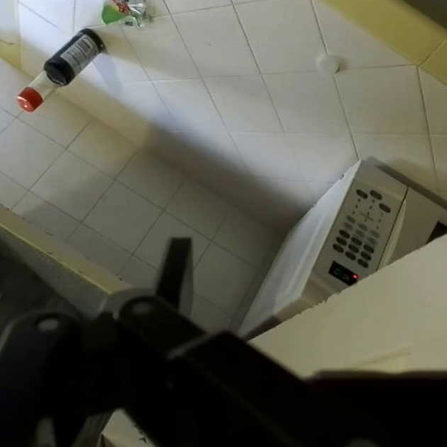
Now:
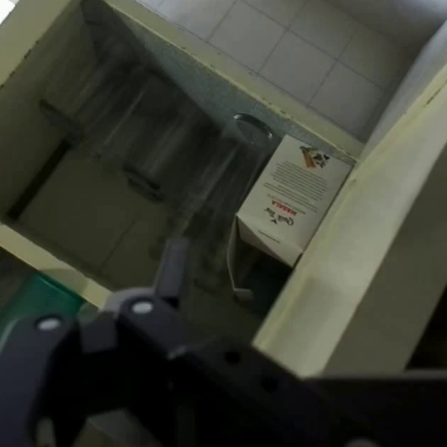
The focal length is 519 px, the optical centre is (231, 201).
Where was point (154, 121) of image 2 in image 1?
[15, 319]
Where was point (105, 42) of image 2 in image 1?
out of view
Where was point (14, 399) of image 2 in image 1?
on the gripper
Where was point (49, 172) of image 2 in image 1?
out of view
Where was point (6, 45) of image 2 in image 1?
out of view
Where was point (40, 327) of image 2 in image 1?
on the gripper
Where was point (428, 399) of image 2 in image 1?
on the gripper
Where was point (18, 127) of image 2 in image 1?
out of view
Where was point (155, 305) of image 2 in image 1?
on the gripper
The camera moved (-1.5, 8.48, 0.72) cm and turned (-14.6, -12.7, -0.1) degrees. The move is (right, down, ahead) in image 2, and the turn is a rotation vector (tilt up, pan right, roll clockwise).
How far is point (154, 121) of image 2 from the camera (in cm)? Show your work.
Same point in image 1: (15, 319)
Lens distortion: small
With the camera's turn undone = (15, 319) rotated by (14.6, 12.7, 0.1) degrees = (144, 181)
Parallax in y = 181 − 121 = 60 px
Pixels from centre = 181 − 201 = -20 px
Depth = (focal length × move down − pixels from centre × move ahead) / parallax = (519 × 8.48 − (-20) × 0.72) / 60 = (4401.12 − (-14.4)) / 60 = 4415.52 / 60 = 73.6 cm
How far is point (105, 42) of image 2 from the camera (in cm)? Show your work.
Same point in image 1: out of view, so can't triangulate
Depth by eye ≈ 70.2 cm
